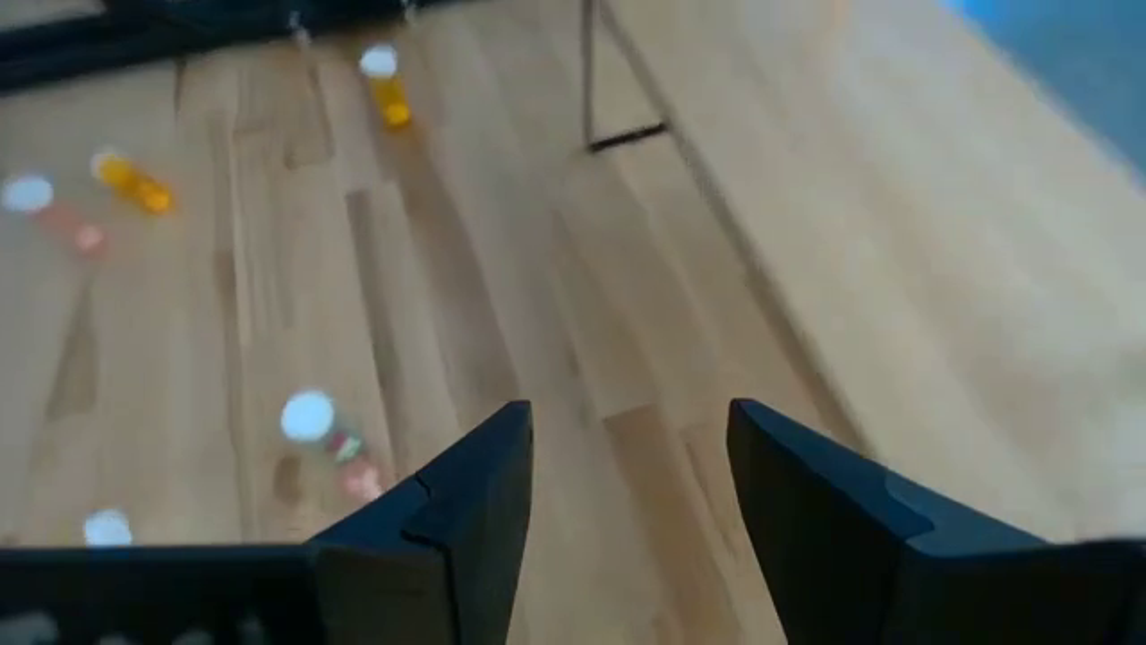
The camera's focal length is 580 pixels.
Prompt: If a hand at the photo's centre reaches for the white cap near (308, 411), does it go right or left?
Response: left

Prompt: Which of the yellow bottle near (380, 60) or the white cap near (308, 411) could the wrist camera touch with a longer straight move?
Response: the yellow bottle

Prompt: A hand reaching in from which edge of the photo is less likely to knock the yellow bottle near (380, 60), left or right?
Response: right

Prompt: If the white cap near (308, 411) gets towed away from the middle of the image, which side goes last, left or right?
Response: right

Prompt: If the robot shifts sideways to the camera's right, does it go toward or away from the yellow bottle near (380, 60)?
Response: away from

